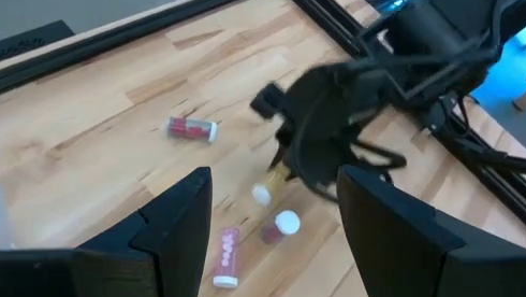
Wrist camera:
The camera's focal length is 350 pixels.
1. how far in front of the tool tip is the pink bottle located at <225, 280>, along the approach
19.8 cm
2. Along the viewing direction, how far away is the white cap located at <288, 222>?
39.4 cm
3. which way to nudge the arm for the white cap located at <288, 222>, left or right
Right
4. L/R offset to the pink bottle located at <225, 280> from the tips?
2.9 cm to the left
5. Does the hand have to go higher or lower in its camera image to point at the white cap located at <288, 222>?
Down
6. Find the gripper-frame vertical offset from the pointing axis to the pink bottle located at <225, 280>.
23.4 cm down
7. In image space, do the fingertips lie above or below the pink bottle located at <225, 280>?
Above
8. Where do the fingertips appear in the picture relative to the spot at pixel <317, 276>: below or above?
Above
